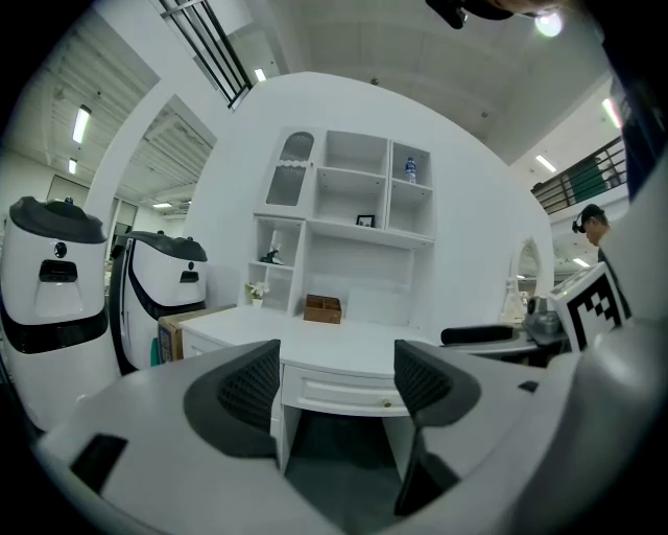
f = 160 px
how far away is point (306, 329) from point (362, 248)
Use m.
about 0.627 m
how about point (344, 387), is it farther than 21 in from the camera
no
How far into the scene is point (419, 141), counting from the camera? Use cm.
about 108.1 cm
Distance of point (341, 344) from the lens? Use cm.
about 54.2 cm
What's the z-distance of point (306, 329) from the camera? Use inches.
about 25.0 in
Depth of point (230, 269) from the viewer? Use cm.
about 111.0 cm
